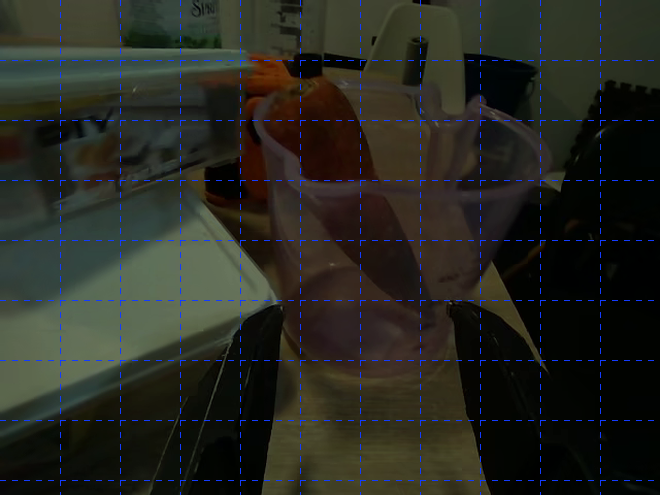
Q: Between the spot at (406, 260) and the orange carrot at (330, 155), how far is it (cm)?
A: ~4.9 cm
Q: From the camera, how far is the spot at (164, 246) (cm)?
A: ~18.4 cm
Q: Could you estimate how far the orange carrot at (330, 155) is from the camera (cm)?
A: ~16.0 cm
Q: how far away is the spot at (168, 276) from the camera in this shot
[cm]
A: ~17.1 cm
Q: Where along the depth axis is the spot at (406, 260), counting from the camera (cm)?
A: ~15.1 cm
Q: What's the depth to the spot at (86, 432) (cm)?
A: ~16.2 cm
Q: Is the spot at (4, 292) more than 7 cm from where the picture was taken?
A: Yes
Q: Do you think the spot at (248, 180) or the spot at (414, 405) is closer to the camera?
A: The spot at (414, 405)
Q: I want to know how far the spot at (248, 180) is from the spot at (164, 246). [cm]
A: ~14.0 cm
